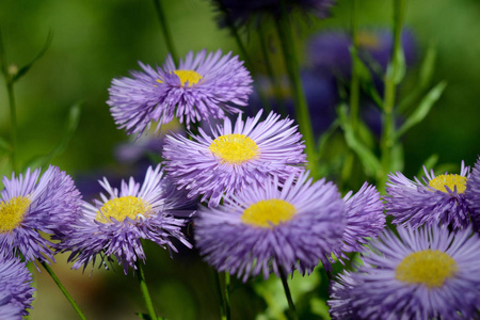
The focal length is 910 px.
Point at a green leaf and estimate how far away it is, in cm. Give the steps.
Pixel: (358, 145)
Edges: (337, 109), (374, 174)
Span in pixels = sqrt((374 - 337)**2 + (174 - 109)**2) = 75 px
Actual span ~ 2.9 cm
Distance = focal length * actual span / span in pixels = 910 * 2.9 / 75 = 35.2 cm
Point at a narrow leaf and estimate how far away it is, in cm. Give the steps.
Pixel: (421, 109)
Edges: (397, 138), (445, 82)
Span in pixels = sqrt((445 - 397)**2 + (138 - 82)**2) = 74 px
Actual span ~ 2.9 cm
Distance = focal length * actual span / span in pixels = 910 * 2.9 / 74 = 35.7 cm
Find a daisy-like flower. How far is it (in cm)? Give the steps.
Pixel: (272, 227)
Edges: (196, 244), (342, 212)
Span in pixels = sqrt((342 - 196)**2 + (244 - 212)**2) = 149 px
Actual span ~ 3.8 cm
Distance = focal length * actual span / span in pixels = 910 * 3.8 / 149 = 23.2 cm
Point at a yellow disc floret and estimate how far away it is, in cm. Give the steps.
Pixel: (427, 268)
Edges: (395, 271), (457, 266)
Span in pixels = sqrt((457 - 395)**2 + (271 - 266)**2) = 62 px
Actual span ~ 1.6 cm
Distance = focal length * actual span / span in pixels = 910 * 1.6 / 62 = 23.5 cm
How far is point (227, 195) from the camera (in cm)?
25.4
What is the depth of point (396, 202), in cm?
25.6
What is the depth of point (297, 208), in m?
0.241
